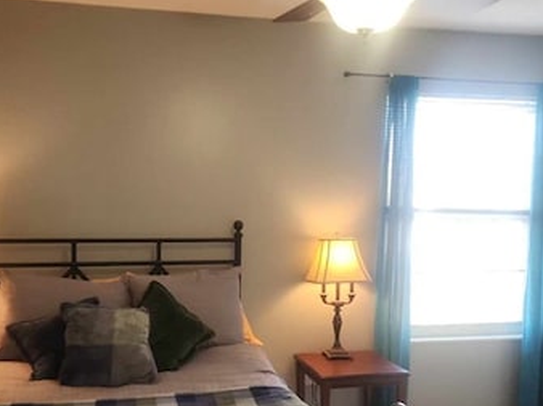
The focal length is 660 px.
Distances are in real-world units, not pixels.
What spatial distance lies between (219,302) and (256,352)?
0.35 meters

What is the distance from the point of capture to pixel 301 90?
155 inches

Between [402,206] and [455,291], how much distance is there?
2.34 ft

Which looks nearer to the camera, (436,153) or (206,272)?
(206,272)

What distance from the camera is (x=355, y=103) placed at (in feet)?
13.2

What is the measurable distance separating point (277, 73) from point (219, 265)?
3.83 feet

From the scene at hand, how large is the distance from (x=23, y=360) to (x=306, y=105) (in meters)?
2.12

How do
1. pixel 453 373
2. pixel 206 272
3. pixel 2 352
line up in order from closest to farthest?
pixel 2 352, pixel 206 272, pixel 453 373

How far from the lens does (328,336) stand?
13.0 feet

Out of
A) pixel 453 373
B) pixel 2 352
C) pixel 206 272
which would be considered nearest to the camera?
pixel 2 352

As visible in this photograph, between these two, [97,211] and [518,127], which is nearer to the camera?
[97,211]

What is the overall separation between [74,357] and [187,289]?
2.57 ft

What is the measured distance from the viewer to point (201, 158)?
3777mm

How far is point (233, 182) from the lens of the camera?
3828 mm

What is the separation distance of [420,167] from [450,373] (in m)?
1.32

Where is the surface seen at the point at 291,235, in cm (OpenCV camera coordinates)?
(12, 20, 391)

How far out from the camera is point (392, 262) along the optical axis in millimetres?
3986

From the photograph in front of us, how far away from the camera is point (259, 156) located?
12.7ft

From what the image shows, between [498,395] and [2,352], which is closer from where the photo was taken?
[2,352]

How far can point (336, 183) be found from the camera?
13.1 ft

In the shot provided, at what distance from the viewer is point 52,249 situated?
353 centimetres

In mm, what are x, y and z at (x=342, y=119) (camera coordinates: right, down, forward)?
(423, -492, 4005)

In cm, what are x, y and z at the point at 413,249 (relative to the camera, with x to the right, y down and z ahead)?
(88, 30, 413)
